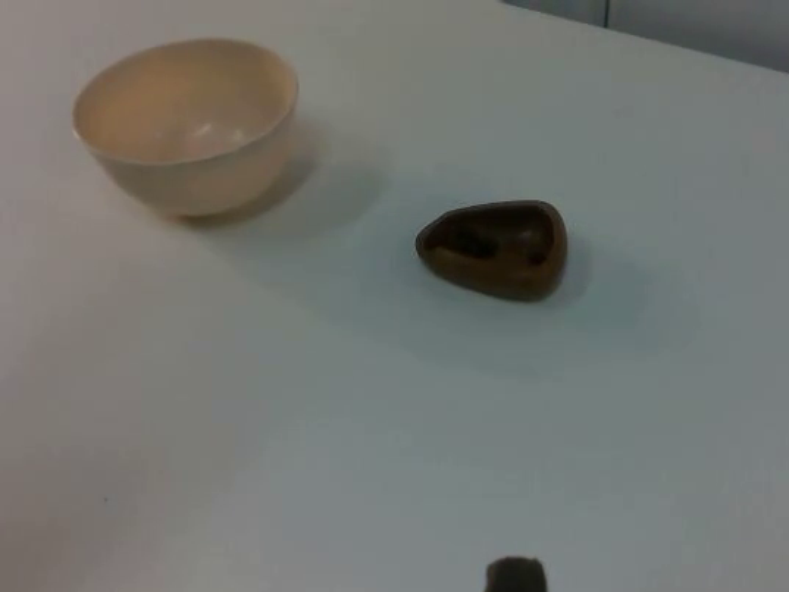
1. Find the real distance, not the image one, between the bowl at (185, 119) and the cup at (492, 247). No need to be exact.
0.26 metres
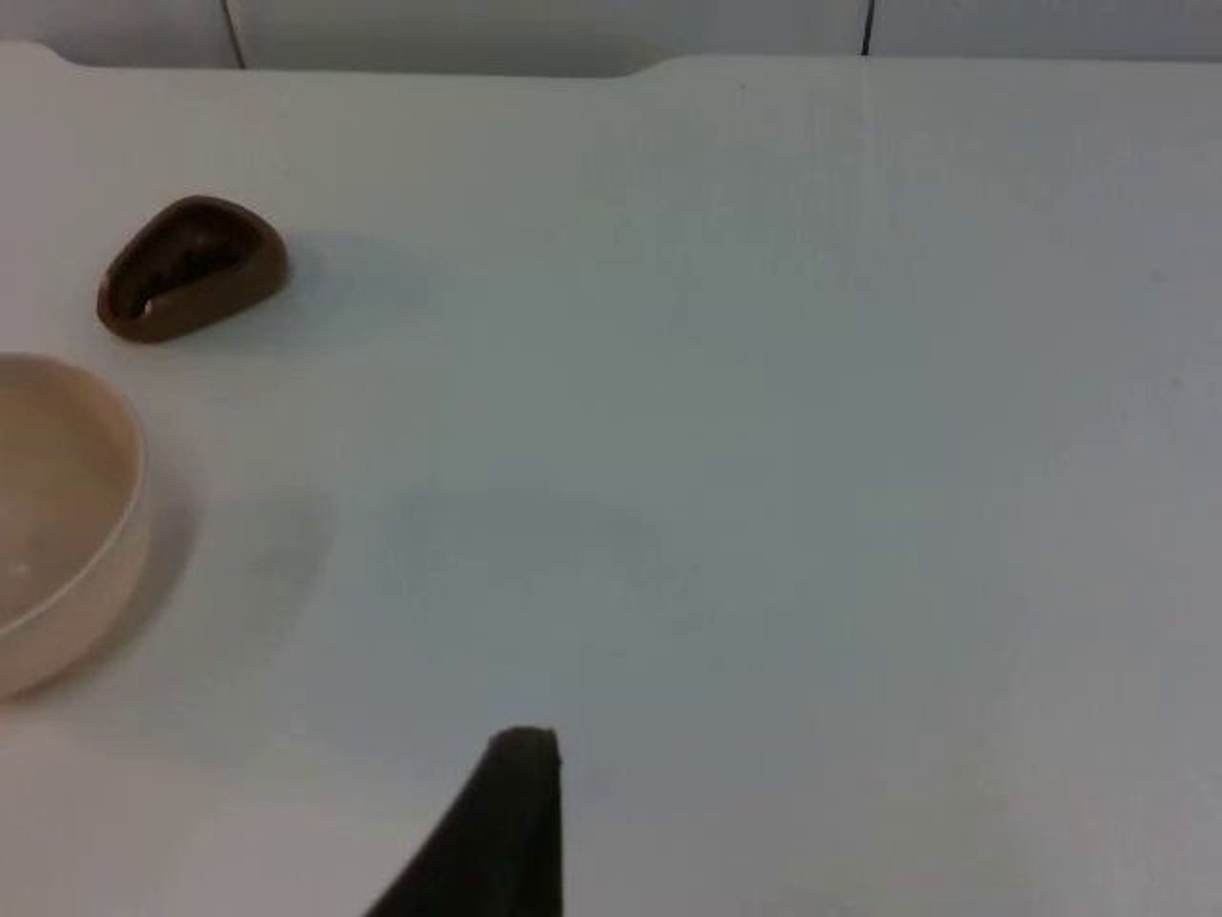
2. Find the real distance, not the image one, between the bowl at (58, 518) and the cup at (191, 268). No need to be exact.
0.15 metres
